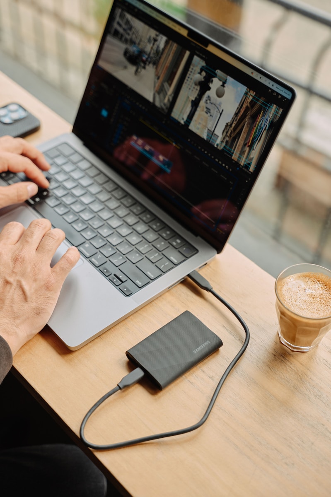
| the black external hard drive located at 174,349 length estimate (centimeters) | 8.6 |
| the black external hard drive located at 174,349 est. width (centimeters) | 5.4 |
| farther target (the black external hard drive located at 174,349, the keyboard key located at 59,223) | keyboard key |
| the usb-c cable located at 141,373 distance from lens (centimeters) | 71.8 |
